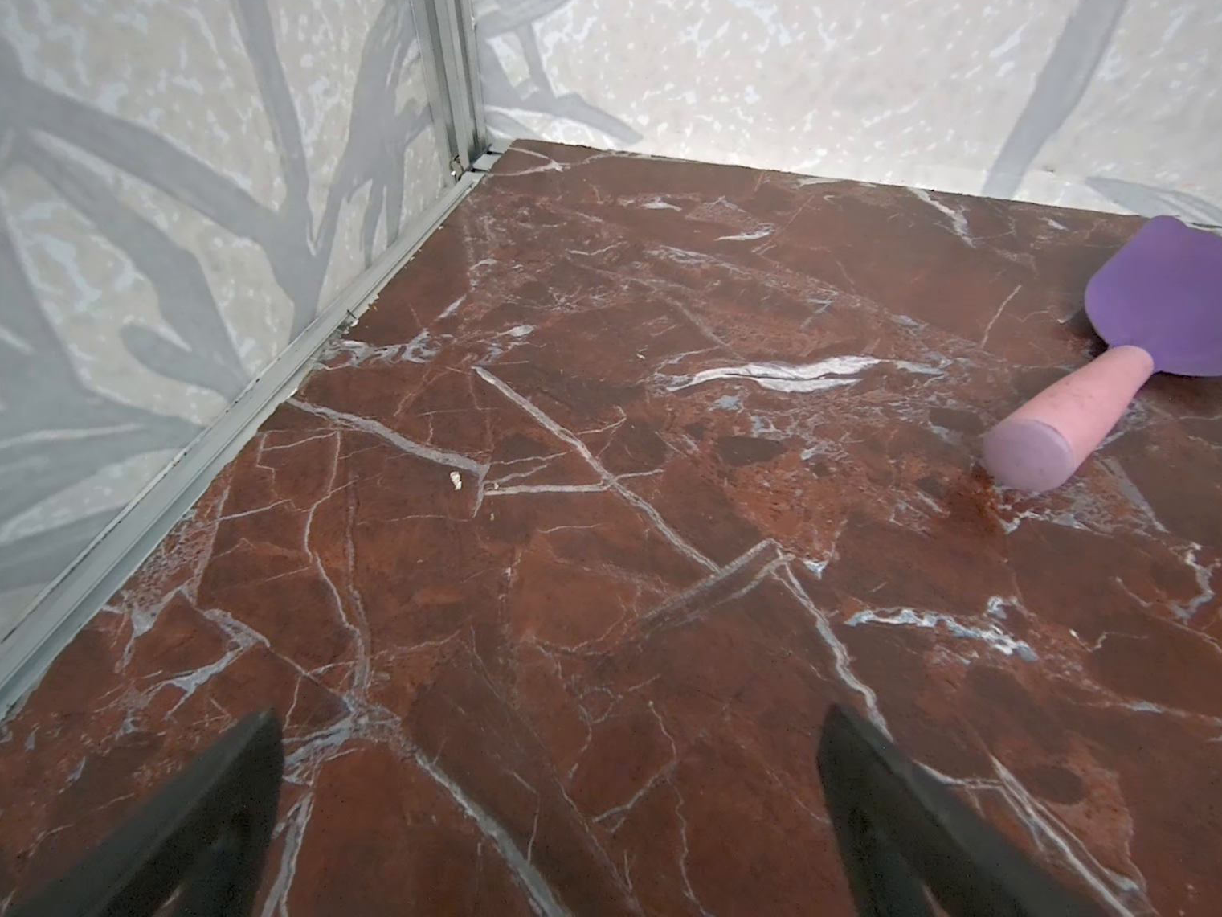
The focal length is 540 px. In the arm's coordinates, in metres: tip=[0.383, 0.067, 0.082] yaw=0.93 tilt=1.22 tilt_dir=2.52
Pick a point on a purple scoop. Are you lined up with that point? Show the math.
Purple scoop: pixel (1191, 299)
Going straight down, the gripper lands at: (557, 829)
Gap right in the image ≈ 0.288 m
Gap up in the image ≈ 0.177 m
Image right, in the arm's axes = (cos(yaw), sin(yaw)) = (cos(0.93), sin(0.93)) = (0.598, 0.802)
Image up, in the arm's axes = (-sin(yaw), cos(yaw)) = (-0.802, 0.598)
Move = gap right * image right + gap up * image up = 0.288 * (0.598, 0.802) + 0.177 * (-0.802, 0.598) = (0.030, 0.337) m
Goal = tip + move = (0.383, 0.067) + (0.030, 0.337) = (0.413, 0.404) m
Distance to move = sqrt(0.030^2 + 0.337^2) = 0.338 m
Lined up (within 0.02 m)? 0.338 >= 0.02, so no
